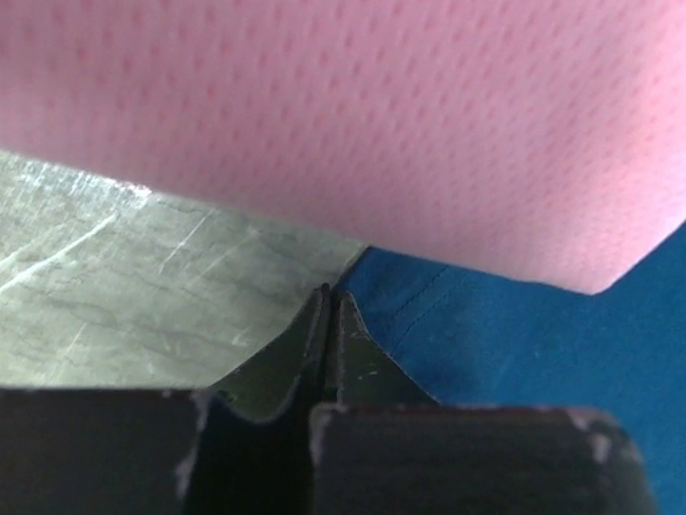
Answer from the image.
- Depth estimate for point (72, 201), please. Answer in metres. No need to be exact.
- I'd say 0.13 metres.
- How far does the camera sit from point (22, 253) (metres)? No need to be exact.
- Its depth is about 0.13 metres.
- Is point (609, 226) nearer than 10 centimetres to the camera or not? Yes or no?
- Yes.
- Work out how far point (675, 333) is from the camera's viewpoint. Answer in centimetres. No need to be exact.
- About 19 centimetres from the camera.
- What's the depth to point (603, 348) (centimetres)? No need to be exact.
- It's about 18 centimetres away.
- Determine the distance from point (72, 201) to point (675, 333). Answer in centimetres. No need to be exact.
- My estimate is 20 centimetres.
